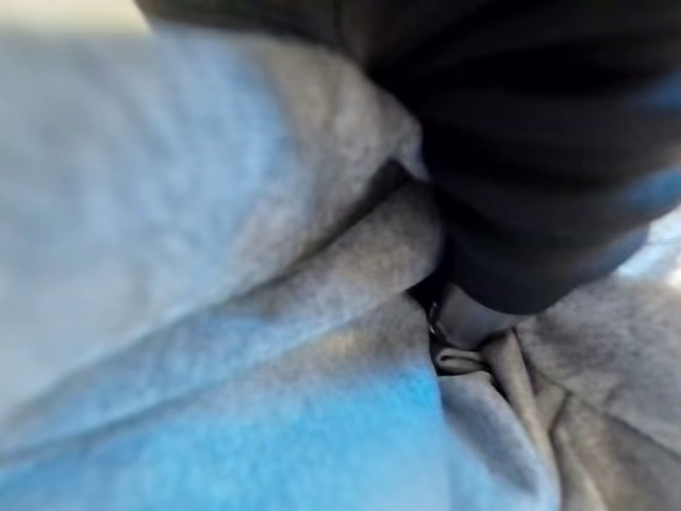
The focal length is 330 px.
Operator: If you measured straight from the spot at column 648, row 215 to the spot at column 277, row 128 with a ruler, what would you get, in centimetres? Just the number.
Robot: 7.1
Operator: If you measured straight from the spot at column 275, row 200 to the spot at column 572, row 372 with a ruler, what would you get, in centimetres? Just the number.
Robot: 7.9
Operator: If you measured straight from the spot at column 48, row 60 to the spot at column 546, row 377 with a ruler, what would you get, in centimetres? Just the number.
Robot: 11.4
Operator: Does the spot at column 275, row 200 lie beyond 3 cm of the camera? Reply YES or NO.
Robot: YES.
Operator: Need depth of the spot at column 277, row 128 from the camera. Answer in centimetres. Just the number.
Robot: 6.1
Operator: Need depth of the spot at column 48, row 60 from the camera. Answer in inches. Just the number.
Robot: 1.9
